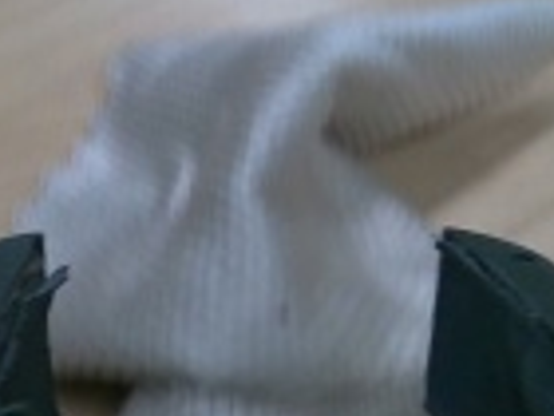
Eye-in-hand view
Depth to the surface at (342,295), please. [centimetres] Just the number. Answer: 17.2
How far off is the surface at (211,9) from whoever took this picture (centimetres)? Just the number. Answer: 24.6
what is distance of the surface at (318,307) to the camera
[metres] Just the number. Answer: 0.168
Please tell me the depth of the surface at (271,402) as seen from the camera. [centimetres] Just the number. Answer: 15.8
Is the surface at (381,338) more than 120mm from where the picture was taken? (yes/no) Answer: Yes
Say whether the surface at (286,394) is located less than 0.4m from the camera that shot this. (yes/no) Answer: Yes
